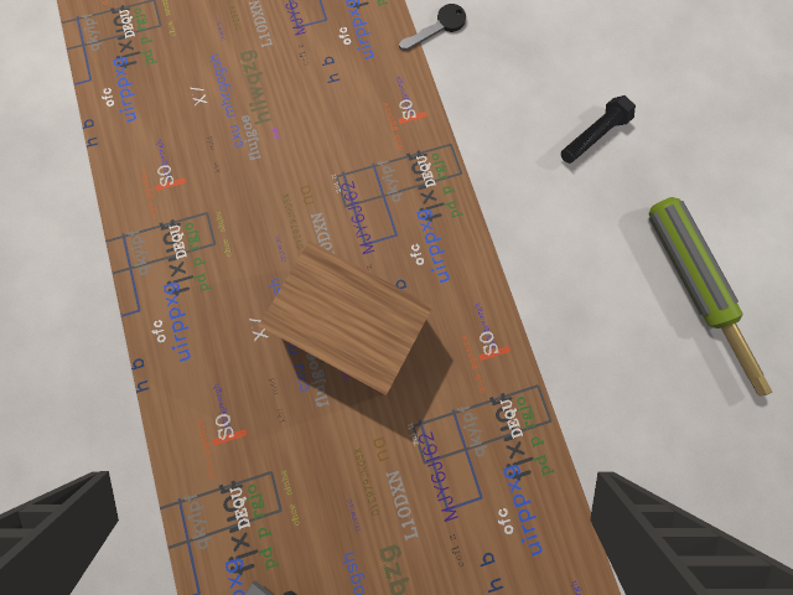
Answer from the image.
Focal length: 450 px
Q: Which way should I jog the tool to line it up with the block, left or right?
A: For the block, it's left.
Q: how far forward along the gripper's axis is the screwdriver relative to the finger tips
(in cm) Round it.
A: About 16cm.
Q: Along the approach axis only, how far from the fingertips to the block in cm? Round it.
A: 12cm ahead.
Q: does the bolt fall within 10cm of gripper tips
A: nope
